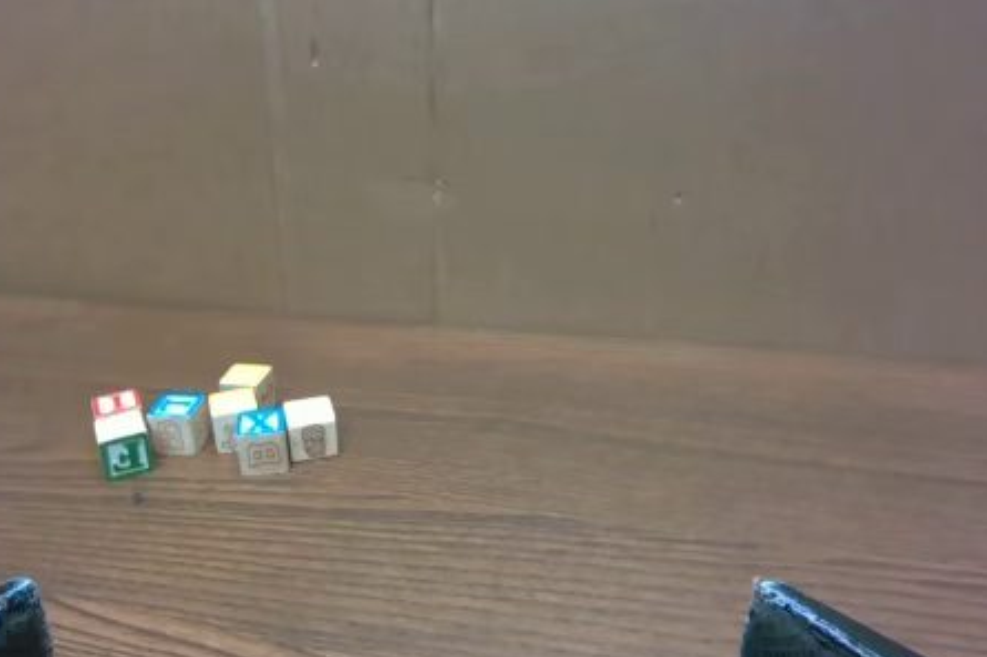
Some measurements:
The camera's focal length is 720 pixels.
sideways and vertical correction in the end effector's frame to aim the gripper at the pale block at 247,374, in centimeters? Left 10.5 centimeters, down 15.3 centimeters
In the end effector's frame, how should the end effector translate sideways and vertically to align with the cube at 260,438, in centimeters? Left 8.2 centimeters, down 15.7 centimeters
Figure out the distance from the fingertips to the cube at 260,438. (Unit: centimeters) Approximately 35.4 centimeters
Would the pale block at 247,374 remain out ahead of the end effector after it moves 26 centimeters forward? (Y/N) Y
